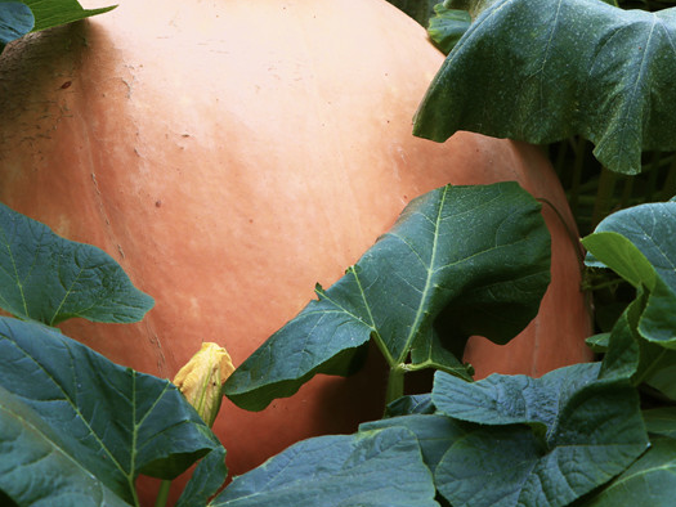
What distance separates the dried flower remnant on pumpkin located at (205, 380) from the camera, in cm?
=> 134.9 cm
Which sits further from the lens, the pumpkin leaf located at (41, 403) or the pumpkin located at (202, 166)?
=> the pumpkin
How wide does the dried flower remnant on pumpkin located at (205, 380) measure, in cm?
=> 4.0 cm
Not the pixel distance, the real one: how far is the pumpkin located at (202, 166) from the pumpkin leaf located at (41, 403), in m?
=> 0.389 m
